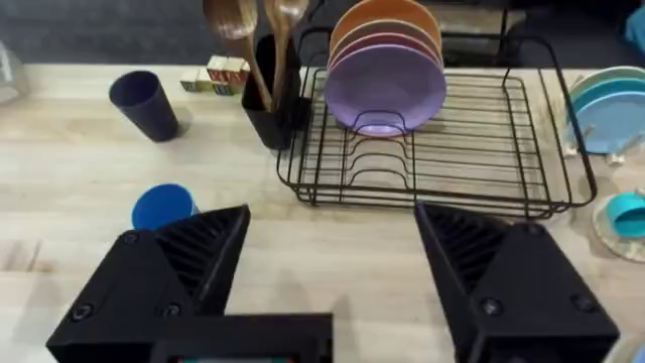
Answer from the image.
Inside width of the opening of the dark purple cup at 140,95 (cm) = 7
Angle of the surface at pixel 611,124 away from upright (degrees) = 10
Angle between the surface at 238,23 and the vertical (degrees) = 51
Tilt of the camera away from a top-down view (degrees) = 29
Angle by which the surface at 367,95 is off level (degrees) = 79
